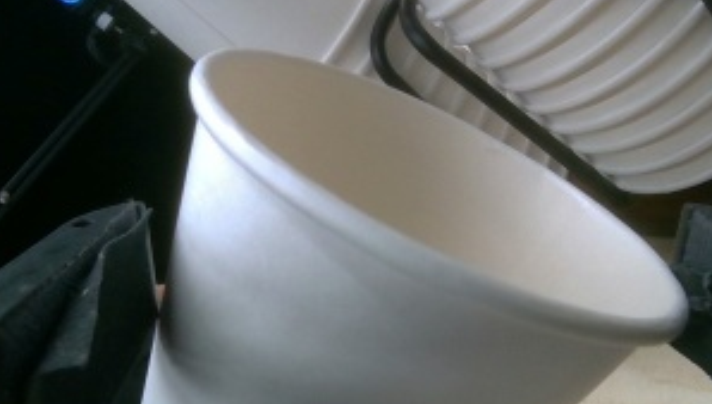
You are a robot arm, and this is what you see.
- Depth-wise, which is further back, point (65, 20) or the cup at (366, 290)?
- Point (65, 20) is further away.
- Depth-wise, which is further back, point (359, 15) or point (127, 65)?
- Point (127, 65) is further away.
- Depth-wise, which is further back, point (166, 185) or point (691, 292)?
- Point (166, 185) is further away.
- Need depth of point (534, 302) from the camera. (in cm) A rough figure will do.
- Its depth is about 5 centimetres.
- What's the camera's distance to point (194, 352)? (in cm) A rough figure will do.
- Maybe 7 centimetres.
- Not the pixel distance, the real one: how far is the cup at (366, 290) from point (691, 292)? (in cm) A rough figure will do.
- approx 6 centimetres
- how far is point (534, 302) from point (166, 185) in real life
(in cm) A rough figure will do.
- ~143 centimetres
